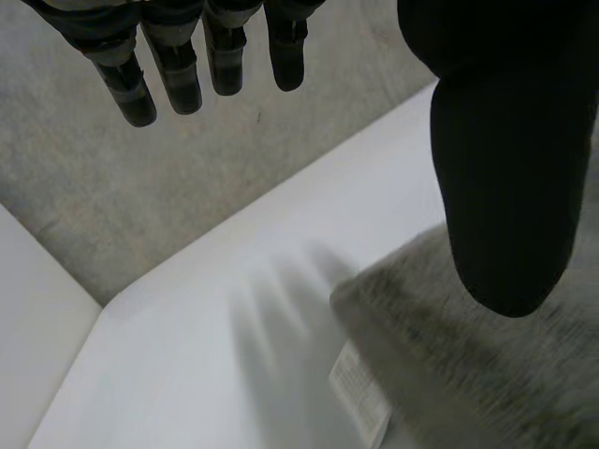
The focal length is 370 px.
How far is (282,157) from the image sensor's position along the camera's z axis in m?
0.58

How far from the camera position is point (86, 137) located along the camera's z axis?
0.52m

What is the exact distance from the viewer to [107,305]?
552mm

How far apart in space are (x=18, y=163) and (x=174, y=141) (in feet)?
0.70

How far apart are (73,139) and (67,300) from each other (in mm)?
229

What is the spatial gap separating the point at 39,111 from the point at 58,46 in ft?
0.30

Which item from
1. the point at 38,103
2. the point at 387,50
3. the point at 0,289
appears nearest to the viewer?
the point at 0,289

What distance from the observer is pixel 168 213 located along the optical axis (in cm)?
56.1

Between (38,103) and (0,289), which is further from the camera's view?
(38,103)

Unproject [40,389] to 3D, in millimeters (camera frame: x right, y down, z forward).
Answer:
(-275, 172, 386)

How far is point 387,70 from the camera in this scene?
0.59 m

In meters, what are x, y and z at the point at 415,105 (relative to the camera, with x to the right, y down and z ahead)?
(0.189, -0.202, 0.604)

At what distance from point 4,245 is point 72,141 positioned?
0.17 metres

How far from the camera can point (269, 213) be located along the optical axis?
1.726 feet

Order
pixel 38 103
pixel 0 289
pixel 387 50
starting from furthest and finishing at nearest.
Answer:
pixel 387 50, pixel 38 103, pixel 0 289

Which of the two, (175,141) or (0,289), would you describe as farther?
(175,141)

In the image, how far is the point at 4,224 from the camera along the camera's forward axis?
1.622 feet

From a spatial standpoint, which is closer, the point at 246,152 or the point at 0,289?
the point at 0,289

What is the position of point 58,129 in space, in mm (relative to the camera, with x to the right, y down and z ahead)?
(-341, -139, 514)

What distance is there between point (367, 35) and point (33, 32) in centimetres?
47.6

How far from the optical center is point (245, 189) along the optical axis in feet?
1.90

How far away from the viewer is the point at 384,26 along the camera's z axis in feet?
1.91

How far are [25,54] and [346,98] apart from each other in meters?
0.46
